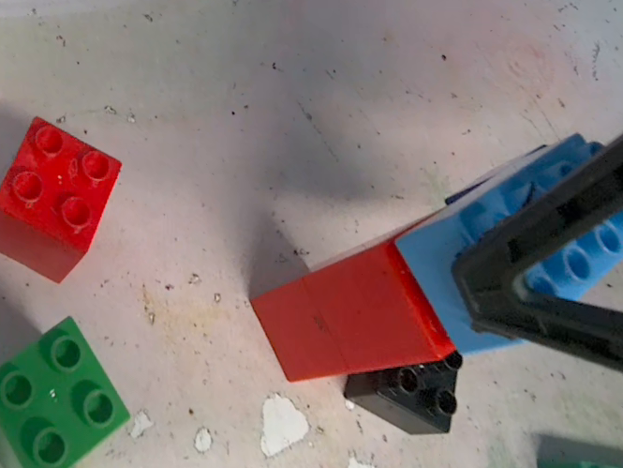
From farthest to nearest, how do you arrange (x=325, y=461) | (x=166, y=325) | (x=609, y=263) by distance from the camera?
(x=325, y=461) → (x=166, y=325) → (x=609, y=263)

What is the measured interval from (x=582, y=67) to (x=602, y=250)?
0.262m

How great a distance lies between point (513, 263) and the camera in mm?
154

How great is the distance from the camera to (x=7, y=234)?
0.606ft

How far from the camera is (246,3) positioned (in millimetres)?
291

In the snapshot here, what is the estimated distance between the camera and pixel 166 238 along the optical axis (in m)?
0.238

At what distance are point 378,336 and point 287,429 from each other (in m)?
0.065

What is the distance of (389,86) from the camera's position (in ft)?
1.061

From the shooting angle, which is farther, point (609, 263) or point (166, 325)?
point (166, 325)

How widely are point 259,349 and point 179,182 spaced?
0.216ft

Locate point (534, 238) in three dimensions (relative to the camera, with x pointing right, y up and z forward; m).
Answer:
(0.043, 0.000, 0.152)

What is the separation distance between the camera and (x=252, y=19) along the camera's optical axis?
0.951ft

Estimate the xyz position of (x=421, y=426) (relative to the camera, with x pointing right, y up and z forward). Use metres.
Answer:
(0.035, -0.064, 0.263)

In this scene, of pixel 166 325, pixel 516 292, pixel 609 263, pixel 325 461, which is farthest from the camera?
pixel 325 461

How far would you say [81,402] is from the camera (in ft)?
0.542

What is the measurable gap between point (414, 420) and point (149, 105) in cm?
14.7

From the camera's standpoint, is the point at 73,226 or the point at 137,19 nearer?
the point at 73,226

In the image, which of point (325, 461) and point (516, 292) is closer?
point (516, 292)

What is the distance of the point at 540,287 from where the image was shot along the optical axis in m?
0.168

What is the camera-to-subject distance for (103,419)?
0.168 meters

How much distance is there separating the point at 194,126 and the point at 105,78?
0.041 meters

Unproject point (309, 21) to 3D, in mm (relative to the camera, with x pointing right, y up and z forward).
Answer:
(-2, 95, 309)
